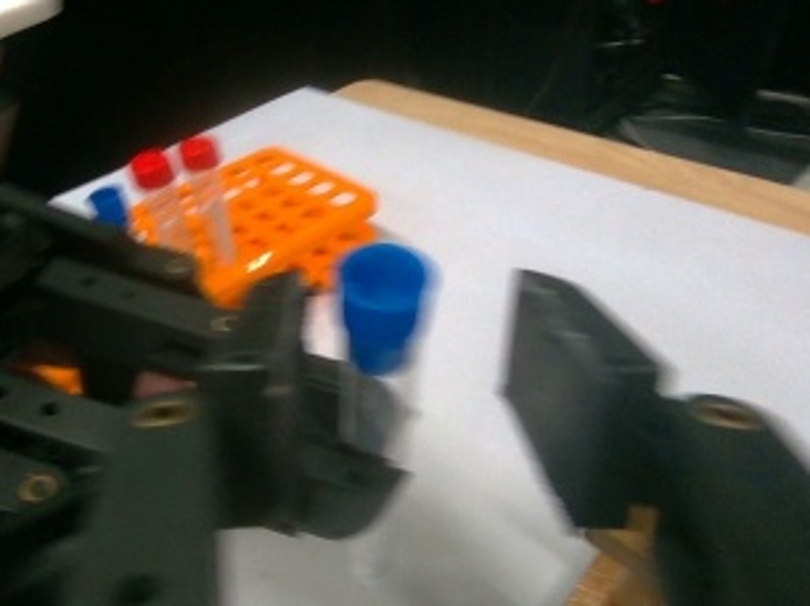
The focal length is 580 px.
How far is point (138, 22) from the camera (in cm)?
108.4
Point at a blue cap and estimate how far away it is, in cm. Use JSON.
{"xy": [385, 271], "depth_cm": 9.9}
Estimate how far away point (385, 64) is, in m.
1.67
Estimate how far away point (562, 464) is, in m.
0.08
